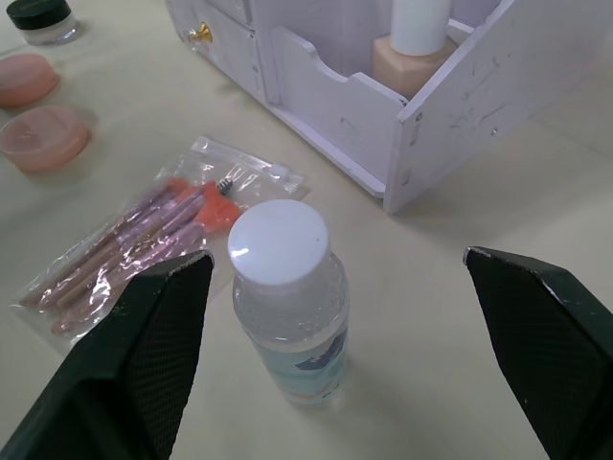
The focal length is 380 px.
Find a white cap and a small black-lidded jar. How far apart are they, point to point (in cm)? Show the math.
White cap: at (279, 240), depth: about 8.0 cm
Small black-lidded jar: at (39, 20), depth: about 34.6 cm
Offset across the image: about 31.5 cm
Depth offset = 34.6 - 8.0 = 26.6 cm
Total distance = sqrt(offset across the image^2 + depth offset^2) = sqrt(31.5^2 + 26.6^2) = 41.2 cm
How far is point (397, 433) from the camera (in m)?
0.142
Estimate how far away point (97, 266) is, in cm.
19.8
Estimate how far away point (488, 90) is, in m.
0.181
